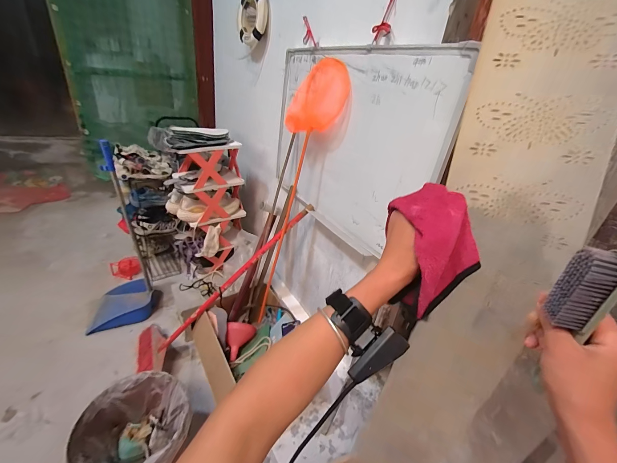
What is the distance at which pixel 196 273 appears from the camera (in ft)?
4.423

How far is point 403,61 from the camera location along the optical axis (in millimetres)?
586

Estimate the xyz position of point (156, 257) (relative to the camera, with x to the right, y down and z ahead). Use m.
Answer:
(-0.912, 0.154, 1.624)

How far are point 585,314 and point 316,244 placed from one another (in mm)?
801

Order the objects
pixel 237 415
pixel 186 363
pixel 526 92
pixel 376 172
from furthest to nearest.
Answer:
pixel 186 363 → pixel 376 172 → pixel 526 92 → pixel 237 415

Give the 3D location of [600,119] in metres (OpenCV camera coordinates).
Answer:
(0.290, -0.111, 0.268)

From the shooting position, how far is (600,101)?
0.883 feet

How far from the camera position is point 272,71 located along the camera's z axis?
1061 millimetres

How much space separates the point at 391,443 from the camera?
749mm

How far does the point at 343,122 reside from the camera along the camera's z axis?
2.498 ft

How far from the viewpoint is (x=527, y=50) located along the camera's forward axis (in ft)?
0.933

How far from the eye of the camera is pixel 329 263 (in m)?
0.954

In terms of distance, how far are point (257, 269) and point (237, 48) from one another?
137.1 centimetres

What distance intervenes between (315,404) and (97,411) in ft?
2.179

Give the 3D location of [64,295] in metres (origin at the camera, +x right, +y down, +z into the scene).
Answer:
(-1.232, 0.325, 1.366)

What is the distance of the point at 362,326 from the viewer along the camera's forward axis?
293 mm

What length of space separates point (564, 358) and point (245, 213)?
3.910ft

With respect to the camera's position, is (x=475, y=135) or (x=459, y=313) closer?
(x=475, y=135)

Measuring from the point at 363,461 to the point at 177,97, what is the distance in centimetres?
268.0

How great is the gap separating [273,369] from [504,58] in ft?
1.323

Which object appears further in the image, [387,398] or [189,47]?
[189,47]

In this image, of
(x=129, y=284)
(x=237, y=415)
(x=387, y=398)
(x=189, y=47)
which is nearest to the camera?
(x=237, y=415)

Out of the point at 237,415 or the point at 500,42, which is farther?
the point at 500,42
